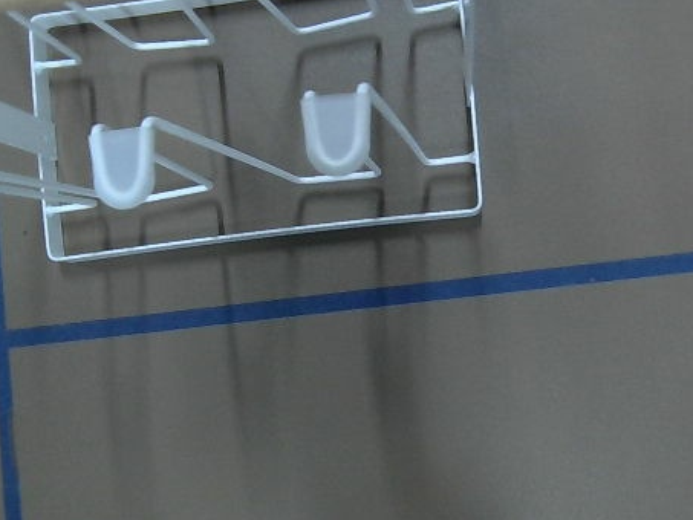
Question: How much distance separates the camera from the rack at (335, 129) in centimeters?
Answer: Relative to the camera, the rack at (335, 129) sits at a depth of 21.1cm.

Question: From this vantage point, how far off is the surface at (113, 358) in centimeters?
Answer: The surface at (113, 358) has a depth from the camera of 38.7cm.

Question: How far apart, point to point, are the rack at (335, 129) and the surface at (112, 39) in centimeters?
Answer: Taking depth into account, the rack at (335, 129) and the surface at (112, 39) are 23.4cm apart.

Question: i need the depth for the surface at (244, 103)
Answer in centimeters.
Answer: Along the camera's viewing axis, the surface at (244, 103) is 38.0cm out.

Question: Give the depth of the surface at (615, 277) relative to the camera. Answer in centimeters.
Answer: The z-distance from the camera to the surface at (615, 277) is 34.6cm.

